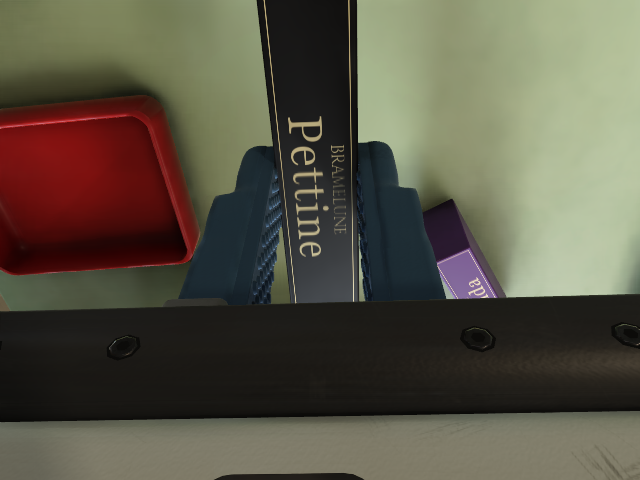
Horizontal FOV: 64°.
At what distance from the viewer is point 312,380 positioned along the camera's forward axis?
2.63 inches

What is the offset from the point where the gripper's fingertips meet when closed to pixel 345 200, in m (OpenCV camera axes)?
(0.008, 0.010, -0.010)

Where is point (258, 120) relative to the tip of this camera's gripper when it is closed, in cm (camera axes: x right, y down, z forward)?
(-3.8, -5.2, 15.4)

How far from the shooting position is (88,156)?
32.9 centimetres

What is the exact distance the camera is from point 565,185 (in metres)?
0.337

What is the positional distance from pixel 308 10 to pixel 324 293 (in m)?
0.090

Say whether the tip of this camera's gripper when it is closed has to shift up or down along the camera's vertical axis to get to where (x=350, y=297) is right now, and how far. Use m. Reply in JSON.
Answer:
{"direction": "down", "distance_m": 0.041}

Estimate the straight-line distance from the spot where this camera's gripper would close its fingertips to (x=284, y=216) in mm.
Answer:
19

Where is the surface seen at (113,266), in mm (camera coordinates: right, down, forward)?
(-141, 18, 348)

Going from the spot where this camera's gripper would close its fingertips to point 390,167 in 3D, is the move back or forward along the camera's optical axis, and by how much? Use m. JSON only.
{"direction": "back", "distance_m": 0.021}

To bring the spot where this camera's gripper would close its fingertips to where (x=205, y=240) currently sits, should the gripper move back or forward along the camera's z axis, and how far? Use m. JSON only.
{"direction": "back", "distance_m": 0.046}

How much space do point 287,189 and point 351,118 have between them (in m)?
0.029

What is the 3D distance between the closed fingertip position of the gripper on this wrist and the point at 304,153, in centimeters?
1.9

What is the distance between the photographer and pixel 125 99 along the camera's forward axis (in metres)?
0.298

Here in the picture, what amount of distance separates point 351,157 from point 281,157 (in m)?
0.020

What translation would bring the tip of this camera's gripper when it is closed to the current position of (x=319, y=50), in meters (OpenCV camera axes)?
(0.000, -0.026, -0.035)

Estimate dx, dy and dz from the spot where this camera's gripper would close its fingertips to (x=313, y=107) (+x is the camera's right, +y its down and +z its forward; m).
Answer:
(-0.001, -0.014, -0.026)

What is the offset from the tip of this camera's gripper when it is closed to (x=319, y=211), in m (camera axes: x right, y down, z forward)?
(0.000, 0.013, -0.007)

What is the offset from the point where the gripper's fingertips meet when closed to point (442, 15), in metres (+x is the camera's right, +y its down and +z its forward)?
(0.067, -0.101, 0.116)

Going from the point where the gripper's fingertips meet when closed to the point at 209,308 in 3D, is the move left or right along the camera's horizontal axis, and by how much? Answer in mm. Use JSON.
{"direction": "left", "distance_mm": 17}
